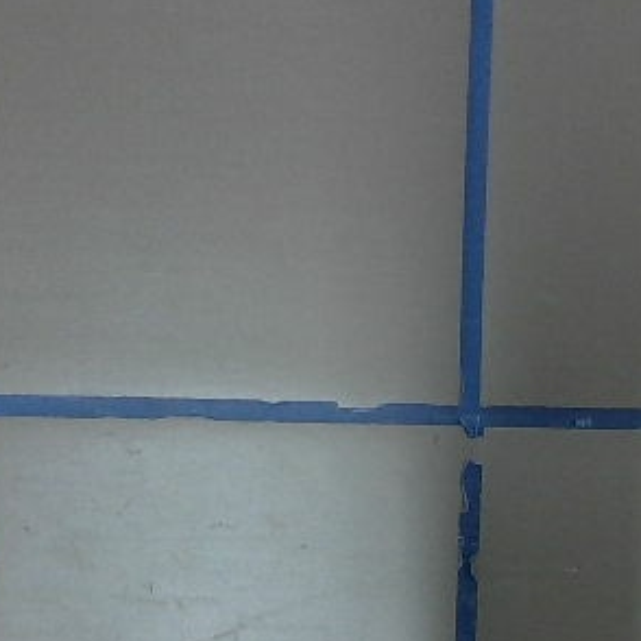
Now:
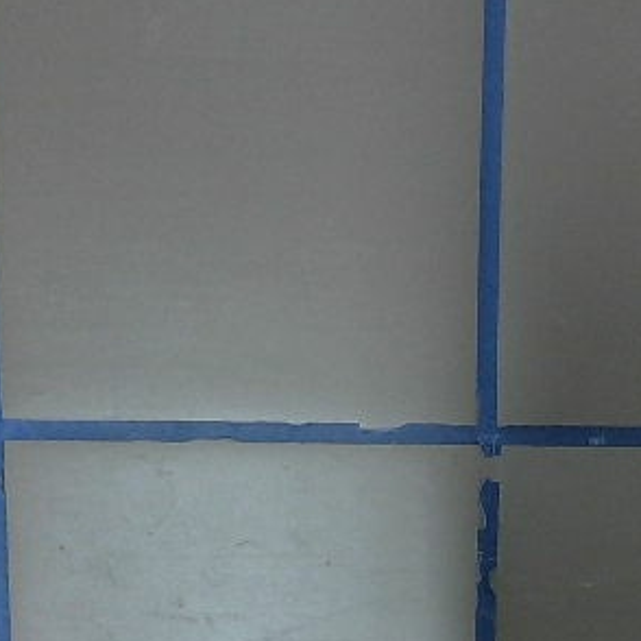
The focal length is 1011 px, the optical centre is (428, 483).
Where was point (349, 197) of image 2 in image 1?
[328, 164]
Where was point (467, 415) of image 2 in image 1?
[449, 395]
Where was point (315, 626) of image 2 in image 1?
[290, 611]
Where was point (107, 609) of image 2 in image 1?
[75, 592]
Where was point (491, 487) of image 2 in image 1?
[474, 469]
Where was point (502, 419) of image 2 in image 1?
[485, 400]
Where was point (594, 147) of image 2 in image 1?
[584, 115]
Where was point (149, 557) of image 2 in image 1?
[118, 538]
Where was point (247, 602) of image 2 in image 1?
[220, 586]
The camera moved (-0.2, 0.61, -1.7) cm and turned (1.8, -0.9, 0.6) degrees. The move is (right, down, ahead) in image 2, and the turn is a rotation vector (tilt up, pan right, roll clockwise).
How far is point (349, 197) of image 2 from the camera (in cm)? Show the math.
In image 1: (328, 164)
Lens distortion: small
Corrected for the turn = (328, 164) rotated by (-1.8, 0.9, -0.6) degrees = (342, 200)
Disparity in x = 342 - 349 = -7 px, too small to triangulate
Depth by eye ≈ 47.8 cm
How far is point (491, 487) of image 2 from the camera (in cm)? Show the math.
In image 1: (474, 469)
Lens distortion: small
Corrected for the turn = (474, 469) rotated by (-1.8, 0.9, -0.6) degrees = (490, 500)
Disparity in y = 500 - 487 = 13 px
Pixels from centre = 500 - 483 = 17 px
Depth = (focal length × move down - pixels from centre × move ahead) / disparity = (1011 × 0.61 - 17 × (-1.7)) / 13 = (616.71 - (-28.9)) / 13 = 645.61 / 13 = 49.7 cm
